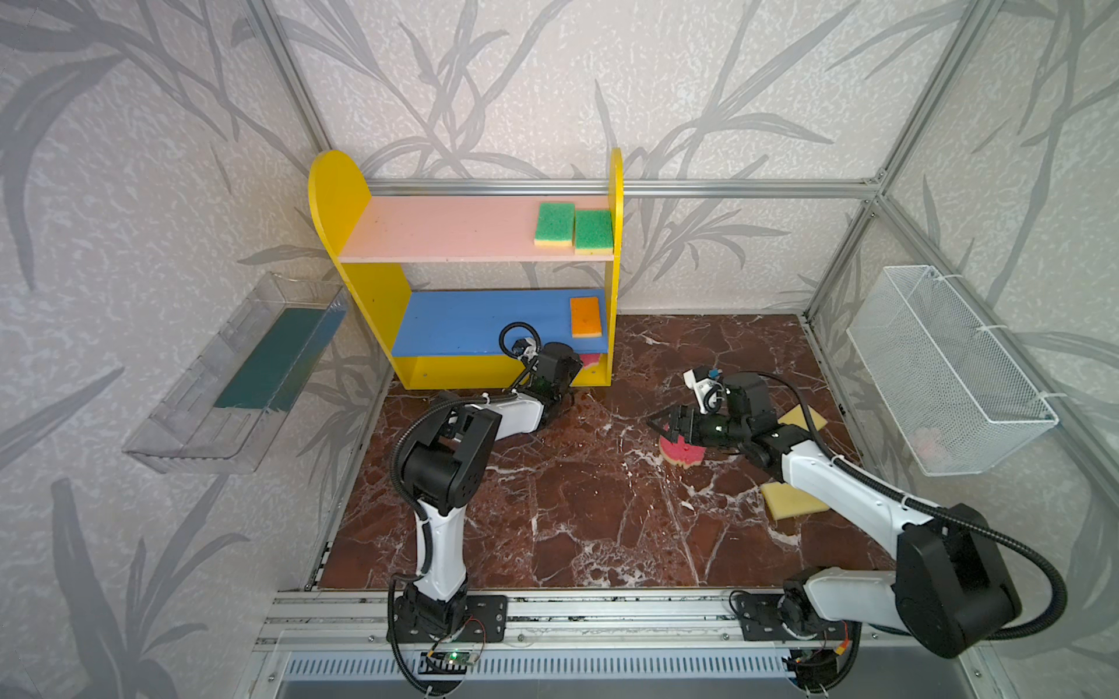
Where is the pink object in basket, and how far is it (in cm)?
(929, 448), 74.4 cm
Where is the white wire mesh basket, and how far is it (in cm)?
(970, 411), 62.4 cm
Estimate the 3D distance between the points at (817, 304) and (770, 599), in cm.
81.9
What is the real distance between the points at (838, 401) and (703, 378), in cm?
51.2
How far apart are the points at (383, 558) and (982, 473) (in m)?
1.073
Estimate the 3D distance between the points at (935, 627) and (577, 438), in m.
0.673
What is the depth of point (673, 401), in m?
1.056
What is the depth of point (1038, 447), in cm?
65.5
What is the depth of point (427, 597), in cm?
63.7
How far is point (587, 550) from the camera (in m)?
0.828
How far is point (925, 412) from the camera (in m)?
0.817
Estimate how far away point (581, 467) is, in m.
0.943
